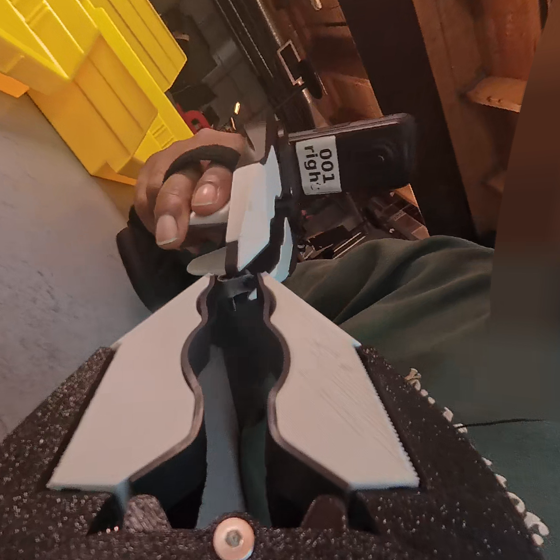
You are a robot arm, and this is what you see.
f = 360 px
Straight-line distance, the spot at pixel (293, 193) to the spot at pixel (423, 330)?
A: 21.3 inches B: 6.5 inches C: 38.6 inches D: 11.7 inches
B
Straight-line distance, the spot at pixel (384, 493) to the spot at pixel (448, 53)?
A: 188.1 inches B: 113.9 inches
A
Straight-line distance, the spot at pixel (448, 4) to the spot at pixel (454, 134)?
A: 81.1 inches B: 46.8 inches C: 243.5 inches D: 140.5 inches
B
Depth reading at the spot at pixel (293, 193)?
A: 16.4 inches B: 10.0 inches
B
